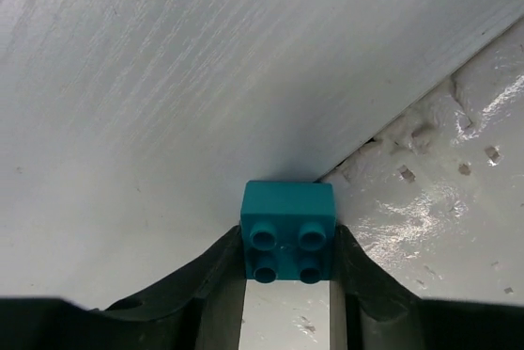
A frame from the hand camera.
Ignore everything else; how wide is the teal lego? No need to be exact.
About 3 centimetres across.
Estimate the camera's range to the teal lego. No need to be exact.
12 centimetres or so.
